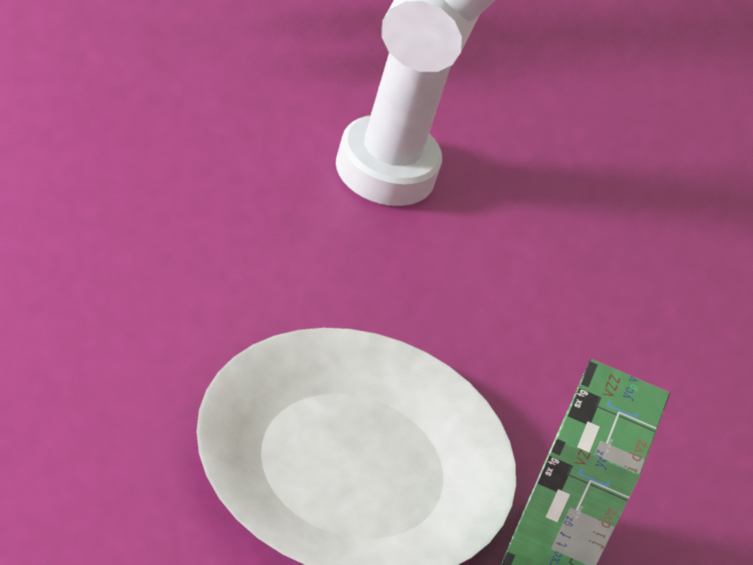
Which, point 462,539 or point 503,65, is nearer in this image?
point 462,539

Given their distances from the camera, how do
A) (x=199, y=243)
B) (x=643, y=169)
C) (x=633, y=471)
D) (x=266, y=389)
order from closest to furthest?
(x=633, y=471) < (x=266, y=389) < (x=199, y=243) < (x=643, y=169)

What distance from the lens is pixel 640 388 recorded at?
1520mm

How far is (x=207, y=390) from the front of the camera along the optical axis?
5.338 feet

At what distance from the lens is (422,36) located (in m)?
1.741

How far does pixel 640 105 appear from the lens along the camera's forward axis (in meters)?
2.063

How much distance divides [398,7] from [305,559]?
0.489 metres

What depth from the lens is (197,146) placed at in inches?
73.54

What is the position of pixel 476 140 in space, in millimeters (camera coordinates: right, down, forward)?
(96, -136, 1964)

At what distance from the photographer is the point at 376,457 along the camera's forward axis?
1.645 m

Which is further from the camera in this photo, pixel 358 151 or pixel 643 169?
pixel 643 169

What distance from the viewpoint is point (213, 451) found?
1590 millimetres

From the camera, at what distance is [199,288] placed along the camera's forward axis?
174.0 cm

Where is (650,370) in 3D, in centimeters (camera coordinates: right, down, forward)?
(24.1, 7.7, 179.4)

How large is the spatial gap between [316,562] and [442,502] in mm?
139

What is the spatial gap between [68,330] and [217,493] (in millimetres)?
213

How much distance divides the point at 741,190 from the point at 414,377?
476 mm
